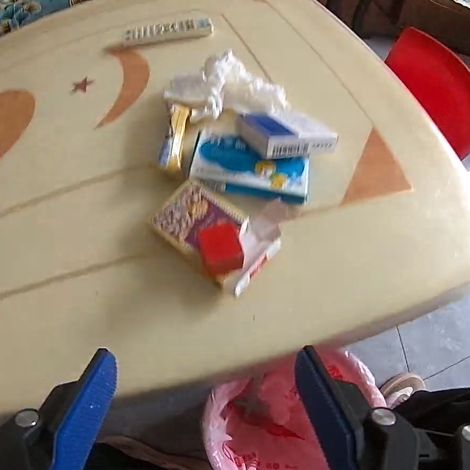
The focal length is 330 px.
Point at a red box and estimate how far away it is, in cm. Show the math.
Position in the image: (219, 249)
Opposite edges: (200, 258), (240, 240)
Apparent span = sqrt((240 - 200)**2 + (258 - 240)**2) = 44 px
Real span ~ 3.1 cm
Depth = focal length * real span / apparent span = 330 * 3.1 / 44 = 23.2 cm
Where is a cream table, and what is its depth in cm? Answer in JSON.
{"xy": [21, 270], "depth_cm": 29.3}
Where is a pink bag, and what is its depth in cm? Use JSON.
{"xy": [278, 452], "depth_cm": 54.6}
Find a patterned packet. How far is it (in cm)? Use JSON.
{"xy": [189, 217], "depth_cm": 27.8}
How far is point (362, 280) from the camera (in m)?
0.274
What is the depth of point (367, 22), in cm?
101.1
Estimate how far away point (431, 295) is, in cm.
26.6
